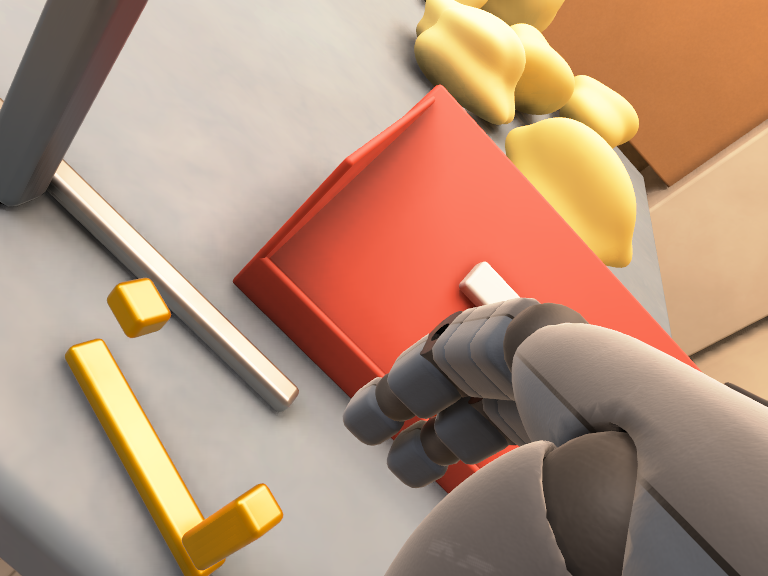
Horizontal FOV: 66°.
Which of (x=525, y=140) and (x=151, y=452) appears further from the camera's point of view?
(x=525, y=140)

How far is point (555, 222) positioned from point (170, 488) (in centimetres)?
32.0

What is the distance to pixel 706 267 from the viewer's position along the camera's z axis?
180.6cm

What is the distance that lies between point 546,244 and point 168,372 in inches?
10.95

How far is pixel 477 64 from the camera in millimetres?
754

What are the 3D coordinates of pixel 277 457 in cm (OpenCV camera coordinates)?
(-5.3, 8.5, 29.5)

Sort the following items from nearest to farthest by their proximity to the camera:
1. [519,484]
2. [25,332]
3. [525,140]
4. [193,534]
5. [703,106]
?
[519,484] < [193,534] < [25,332] < [525,140] < [703,106]

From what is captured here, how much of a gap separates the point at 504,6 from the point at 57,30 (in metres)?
1.182

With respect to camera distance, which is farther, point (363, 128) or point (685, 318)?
point (685, 318)

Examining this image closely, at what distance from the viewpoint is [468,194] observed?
417 mm

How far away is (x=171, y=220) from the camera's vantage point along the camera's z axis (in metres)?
0.337

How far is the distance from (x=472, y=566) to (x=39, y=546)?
8.30 inches

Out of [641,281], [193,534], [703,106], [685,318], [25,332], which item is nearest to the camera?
[193,534]

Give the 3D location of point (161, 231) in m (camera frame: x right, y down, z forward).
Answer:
(-0.124, -0.031, 0.327)

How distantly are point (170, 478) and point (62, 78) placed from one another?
6.42 inches

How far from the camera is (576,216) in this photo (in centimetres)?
66.1

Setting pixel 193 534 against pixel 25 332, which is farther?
pixel 25 332

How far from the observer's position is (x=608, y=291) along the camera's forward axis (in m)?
0.444

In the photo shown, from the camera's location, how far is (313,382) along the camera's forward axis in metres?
0.340

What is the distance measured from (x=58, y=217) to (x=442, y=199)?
0.772ft

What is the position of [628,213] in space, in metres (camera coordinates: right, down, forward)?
(0.269, -0.082, 0.647)

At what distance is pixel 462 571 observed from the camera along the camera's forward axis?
0.069 meters

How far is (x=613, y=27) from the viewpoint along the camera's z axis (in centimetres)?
165.7
